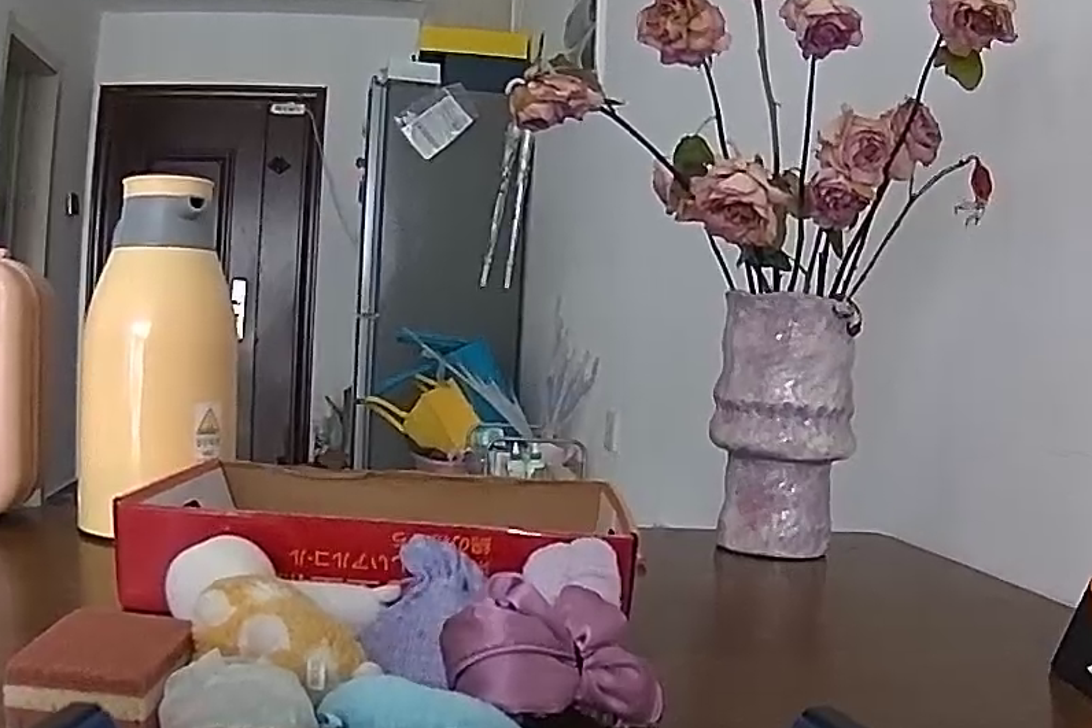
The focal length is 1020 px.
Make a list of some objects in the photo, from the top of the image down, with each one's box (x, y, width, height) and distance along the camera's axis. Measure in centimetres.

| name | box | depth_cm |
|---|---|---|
| yellow thermos jug | [78, 174, 159, 365] | 82.0 |
| pink ceramic vase | [709, 292, 147, 267] | 87.5 |
| red cardboard box | [114, 462, 524, 151] | 61.2 |
| purple satin scrunchie | [440, 573, 224, 155] | 43.2 |

